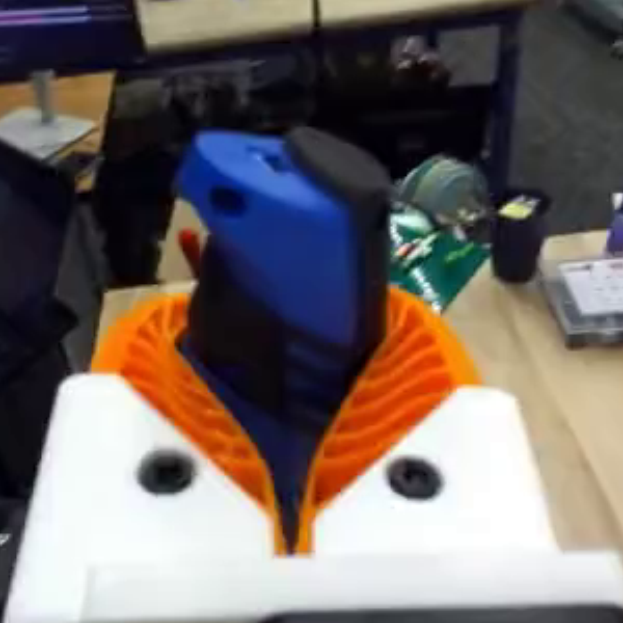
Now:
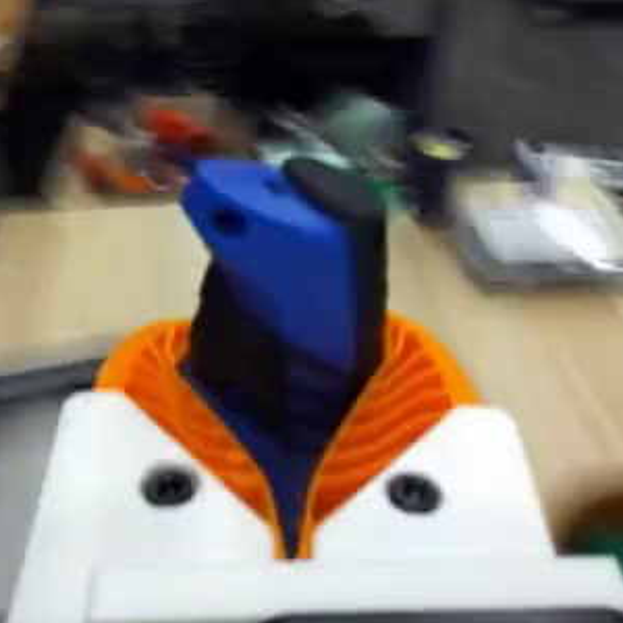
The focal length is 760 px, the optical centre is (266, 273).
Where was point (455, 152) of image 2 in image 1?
[533, 206]
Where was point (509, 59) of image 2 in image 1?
[588, 95]
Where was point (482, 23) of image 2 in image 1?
[558, 61]
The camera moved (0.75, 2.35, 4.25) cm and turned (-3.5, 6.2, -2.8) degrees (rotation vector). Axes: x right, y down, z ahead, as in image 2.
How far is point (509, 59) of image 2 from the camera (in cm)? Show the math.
In image 1: (588, 95)
Lens distortion: small
With the camera's turn undone = (588, 95) rotated by (3.5, -6.2, 2.8) degrees = (508, 67)
Shift in y = 67 - 59 = 8 px, too small to triangulate
Depth by eye: about 307.2 cm
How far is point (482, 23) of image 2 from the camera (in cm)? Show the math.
In image 1: (558, 61)
Lens distortion: small
With the camera's turn undone = (558, 61) rotated by (3.5, -6.2, 2.8) degrees = (482, 31)
Shift in y = 31 - 23 = 8 px, too small to triangulate
Depth by eye: about 331.4 cm
